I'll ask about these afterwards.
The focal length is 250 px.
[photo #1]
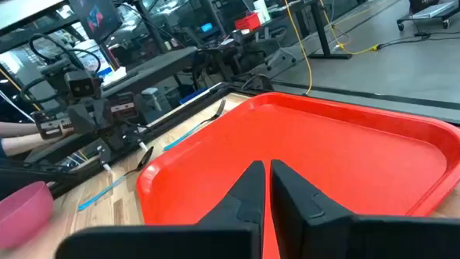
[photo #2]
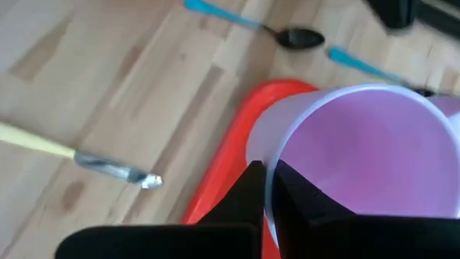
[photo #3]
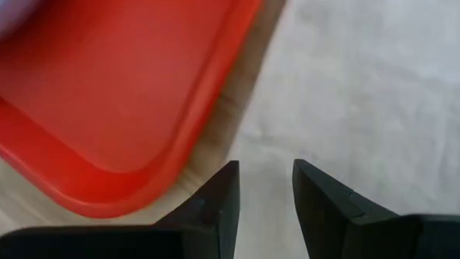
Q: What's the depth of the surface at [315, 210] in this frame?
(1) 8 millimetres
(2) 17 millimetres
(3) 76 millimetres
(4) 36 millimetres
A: (3)
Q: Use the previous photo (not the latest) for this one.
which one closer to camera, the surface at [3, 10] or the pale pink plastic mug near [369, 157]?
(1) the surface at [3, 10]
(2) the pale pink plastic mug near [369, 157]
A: (2)
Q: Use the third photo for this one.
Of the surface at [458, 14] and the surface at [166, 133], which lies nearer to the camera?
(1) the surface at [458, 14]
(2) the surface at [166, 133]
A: (1)
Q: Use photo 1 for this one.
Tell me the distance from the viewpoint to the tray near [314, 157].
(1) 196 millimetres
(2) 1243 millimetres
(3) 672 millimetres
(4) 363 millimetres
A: (4)
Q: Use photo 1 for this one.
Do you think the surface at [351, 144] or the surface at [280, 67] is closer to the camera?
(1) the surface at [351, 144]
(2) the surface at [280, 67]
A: (1)
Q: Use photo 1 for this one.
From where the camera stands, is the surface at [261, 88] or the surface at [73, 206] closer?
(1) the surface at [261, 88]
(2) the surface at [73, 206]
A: (2)
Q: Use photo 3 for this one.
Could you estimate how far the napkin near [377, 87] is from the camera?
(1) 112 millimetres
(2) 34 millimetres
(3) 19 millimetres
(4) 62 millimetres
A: (1)
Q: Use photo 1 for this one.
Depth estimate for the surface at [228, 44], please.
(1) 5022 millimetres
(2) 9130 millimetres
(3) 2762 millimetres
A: (3)
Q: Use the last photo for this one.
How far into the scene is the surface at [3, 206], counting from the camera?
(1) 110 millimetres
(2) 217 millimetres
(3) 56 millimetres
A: (2)
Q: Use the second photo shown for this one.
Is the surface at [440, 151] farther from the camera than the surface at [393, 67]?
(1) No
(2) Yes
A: (1)
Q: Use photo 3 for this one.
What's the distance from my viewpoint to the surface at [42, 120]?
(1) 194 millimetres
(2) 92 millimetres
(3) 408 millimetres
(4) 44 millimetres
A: (1)
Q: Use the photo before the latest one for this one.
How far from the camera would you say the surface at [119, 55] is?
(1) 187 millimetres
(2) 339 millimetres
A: (2)
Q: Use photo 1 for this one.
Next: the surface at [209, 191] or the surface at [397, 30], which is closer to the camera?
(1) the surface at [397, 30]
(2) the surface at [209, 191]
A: (2)
